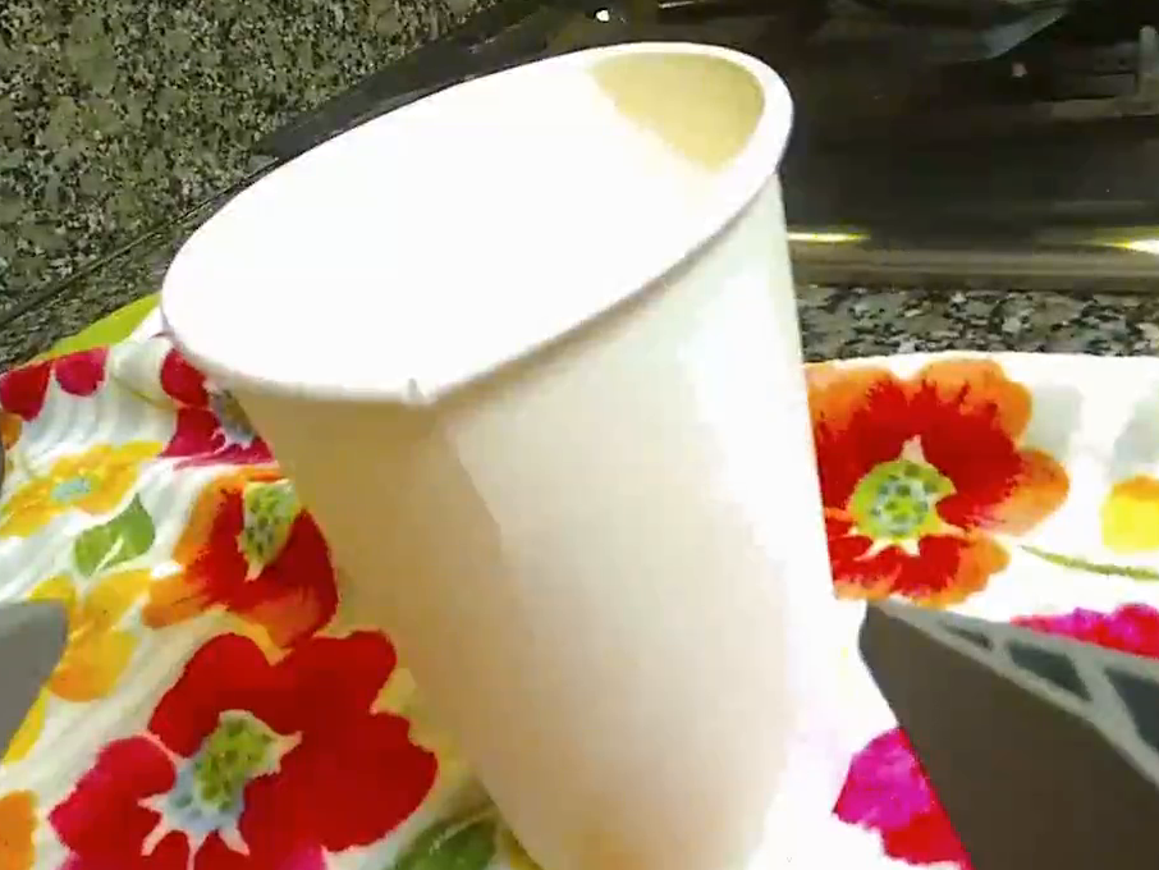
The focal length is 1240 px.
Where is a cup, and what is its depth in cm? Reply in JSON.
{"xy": [465, 468], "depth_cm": 13.0}
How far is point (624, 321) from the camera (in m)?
0.12
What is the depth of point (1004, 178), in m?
0.34
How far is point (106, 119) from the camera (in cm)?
60.7
